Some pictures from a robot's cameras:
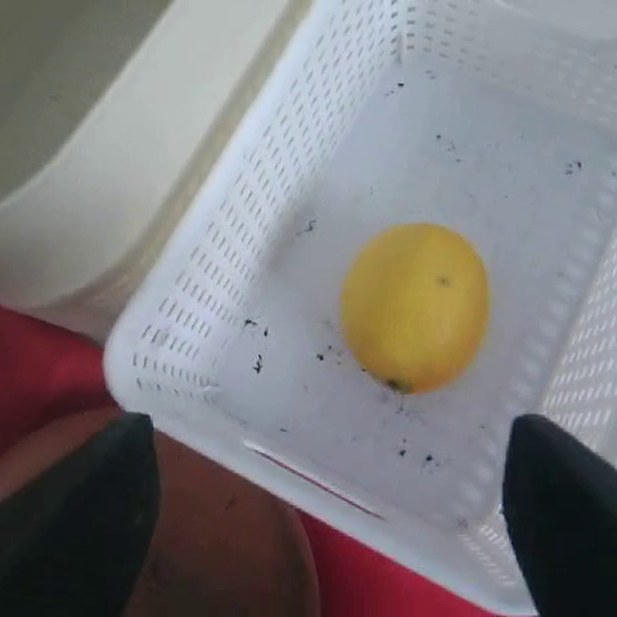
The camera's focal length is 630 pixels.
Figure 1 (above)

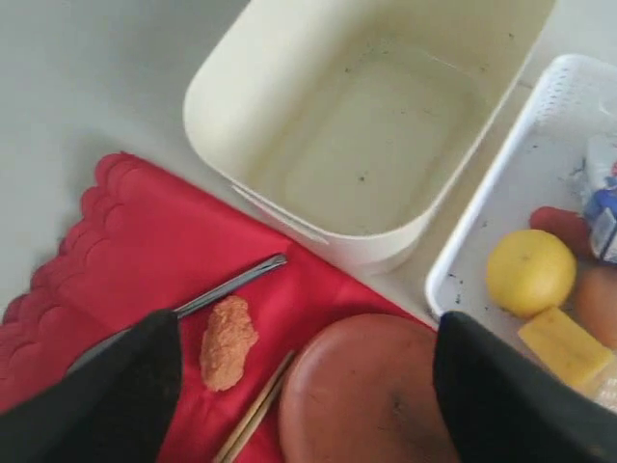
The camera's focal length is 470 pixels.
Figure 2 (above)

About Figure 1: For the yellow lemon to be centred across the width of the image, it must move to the left.
